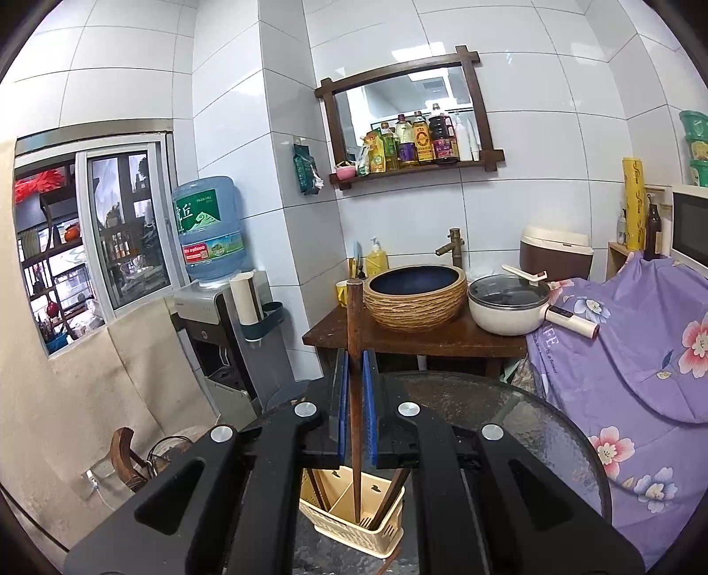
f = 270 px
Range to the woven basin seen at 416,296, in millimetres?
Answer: 829 mm.
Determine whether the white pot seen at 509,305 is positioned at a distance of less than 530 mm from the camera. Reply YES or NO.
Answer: NO.
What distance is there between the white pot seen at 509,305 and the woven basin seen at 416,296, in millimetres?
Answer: 289 mm.
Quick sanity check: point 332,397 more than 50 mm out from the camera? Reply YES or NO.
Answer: YES.
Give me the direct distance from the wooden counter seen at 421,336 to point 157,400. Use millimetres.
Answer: 1109 mm.
